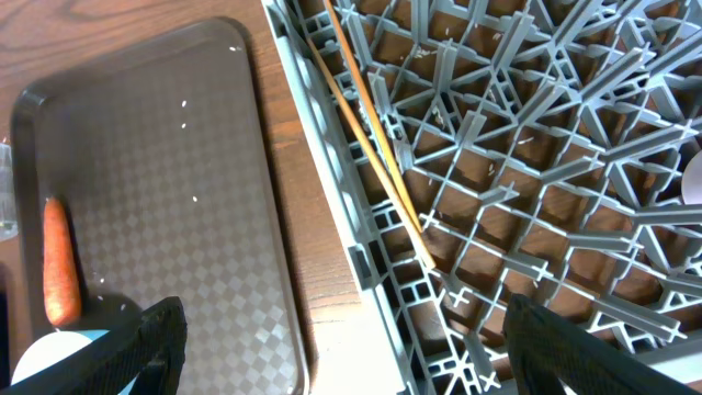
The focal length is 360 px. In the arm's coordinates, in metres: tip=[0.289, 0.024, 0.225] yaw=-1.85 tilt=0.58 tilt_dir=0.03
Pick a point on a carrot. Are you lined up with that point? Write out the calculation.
Carrot: pixel (61, 291)
Where the gripper would land: (398, 266)
Gap right in the picture ≈ -0.348 m
Gap up in the picture ≈ -0.031 m
Picture right, in the arm's axes = (cos(yaw), sin(yaw)) = (cos(-1.85), sin(-1.85)) = (-0.276, -0.961)
Picture up, in the arm's axes = (-sin(yaw), cos(yaw)) = (0.961, -0.276)
Move = gap right * picture right + gap up * picture up = -0.348 * (-0.276, -0.961) + (-0.031) * (0.961, -0.276) = (0.066, 0.343) m
Goal = tip + move = (0.289, 0.024) + (0.066, 0.343) = (0.355, 0.367) m
Length of the move = sqrt(0.066^2 + 0.343^2) = 0.349 m
Lined up (within 0.02 m)? 0.349 >= 0.02, so no
